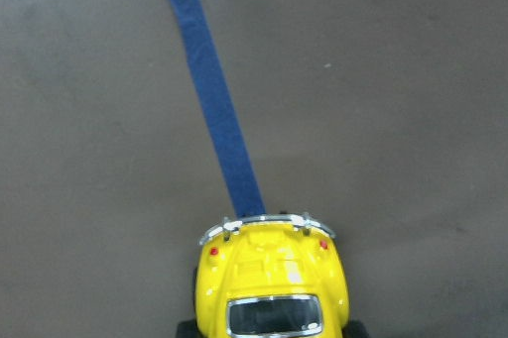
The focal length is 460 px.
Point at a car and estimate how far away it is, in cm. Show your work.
Pixel: (272, 295)
Edges: (196, 316), (347, 316)
Apparent span = 347 - 196 = 151 px
Physical span ≈ 4.6 cm
Depth = focal length * physical span / apparent span = 460 * 4.6 / 151 = 14.0 cm
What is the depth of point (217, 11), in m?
0.147
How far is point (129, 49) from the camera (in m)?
0.150
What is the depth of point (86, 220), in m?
0.161
